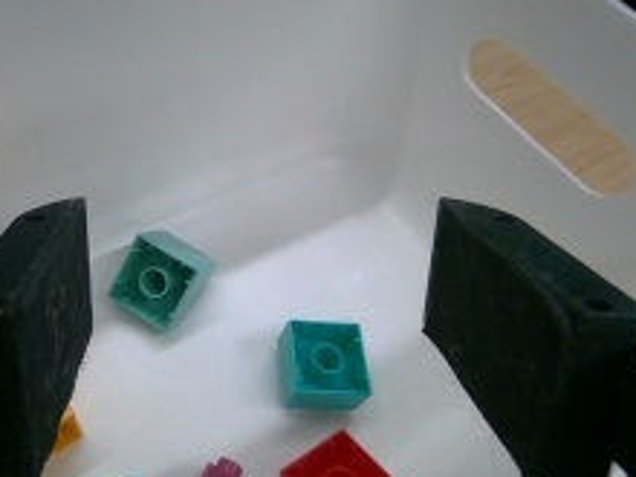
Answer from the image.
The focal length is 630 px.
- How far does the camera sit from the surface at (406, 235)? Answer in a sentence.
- From where the picture was taken, the surface at (406, 235) is about 34.0 cm away.
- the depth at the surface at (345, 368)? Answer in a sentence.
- The camera is separated from the surface at (345, 368) by 26.7 cm.
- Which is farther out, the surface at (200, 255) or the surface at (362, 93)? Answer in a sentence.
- Measured from the camera, the farther of the surface at (200, 255) and the surface at (362, 93) is the surface at (362, 93).
